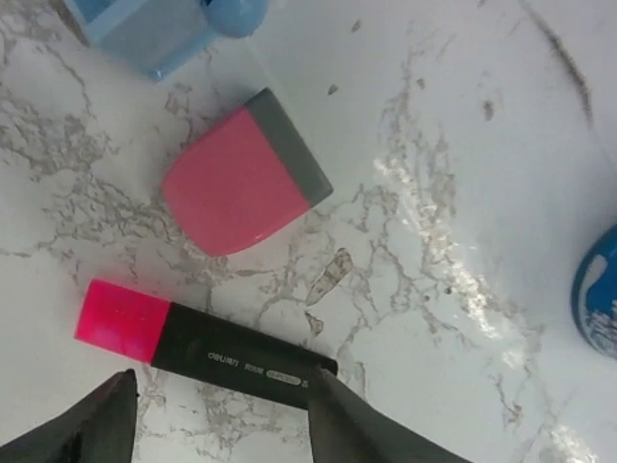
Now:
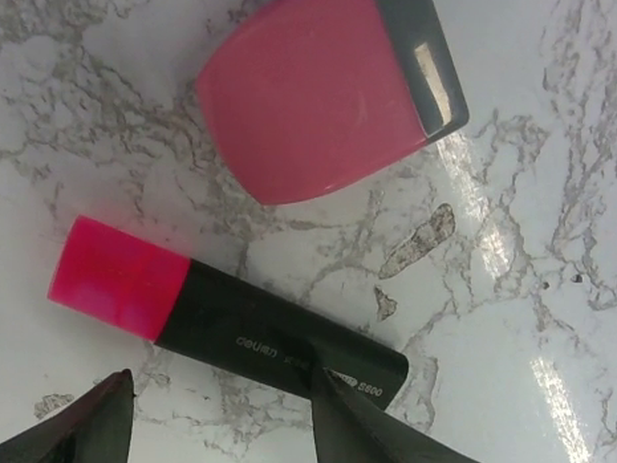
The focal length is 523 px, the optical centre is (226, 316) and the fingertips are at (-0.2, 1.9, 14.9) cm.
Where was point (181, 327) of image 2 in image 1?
[167, 348]
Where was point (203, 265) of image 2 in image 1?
[180, 306]
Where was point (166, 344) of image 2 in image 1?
[158, 364]
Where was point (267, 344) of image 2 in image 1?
[230, 356]
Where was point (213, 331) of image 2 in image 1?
[190, 350]
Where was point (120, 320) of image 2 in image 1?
[124, 349]
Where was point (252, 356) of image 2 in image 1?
[221, 367]
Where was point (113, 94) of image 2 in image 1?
[112, 200]
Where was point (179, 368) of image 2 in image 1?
[172, 388]
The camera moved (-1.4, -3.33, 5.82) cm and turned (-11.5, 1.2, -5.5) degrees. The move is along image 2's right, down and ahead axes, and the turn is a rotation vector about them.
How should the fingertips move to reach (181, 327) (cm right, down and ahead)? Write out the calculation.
In image 1: (167, 348)
Lens distortion: small
Corrected for the turn = (167, 348) rotated by (11.5, -1.2, 5.5) degrees = (158, 236)
Shift in y = 236 − 327 = -91 px
Pixels from centre = 236 − 316 = -80 px
Depth = (focal length × move down − pixels from centre × move ahead) / shift = (523 × (-3.33) − (-80) × 5.82) / (-91) = (-1741.59 − (-465.6)) / (-91) = -1275.99 / (-91) = 14.0 cm
Right of the camera = (x − centre x) × depth / focal length = (181 − 226) × 14.0 / 523 = -1.2 cm
Down from the camera = (y − centre y) × depth / focal length = (327 − 316) × 14.0 / 523 = 0.3 cm
Offset = (right, down, depth) − fingertips = (-1.2, 0.3, 14.0) − (-0.2, 1.9, 14.9) = (-1.0, -1.6, -0.9) cm
Between the fingers? maybe
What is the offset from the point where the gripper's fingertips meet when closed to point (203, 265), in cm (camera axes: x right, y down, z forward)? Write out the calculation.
In image 1: (180, 306)
Lens distortion: small
Corrected for the turn = (180, 306) rotated by (11.5, -1.2, 5.5) degrees = (174, 194)
Shift in y = 194 − 265 = -71 px
Pixels from centre = 194 − 316 = -122 px
Depth = (focal length × move down − pixels from centre × move ahead) / shift = (523 × (-3.33) − (-122) × 5.82) / (-71) = (-1741.59 − (-710.04)) / (-71) = -1031.55 / (-71) = 14.5 cm
Right of the camera = (x − centre x) × depth / focal length = (203 − 226) × 14.5 / 523 = -0.6 cm
Down from the camera = (y − centre y) × depth / focal length = (265 − 316) × 14.5 / 523 = -1.4 cm
Offset = (right, down, depth) − fingertips = (-0.6, -1.4, 14.5) − (-0.2, 1.9, 14.9) = (-0.4, -3.3, -0.4) cm
Between the fingers? no
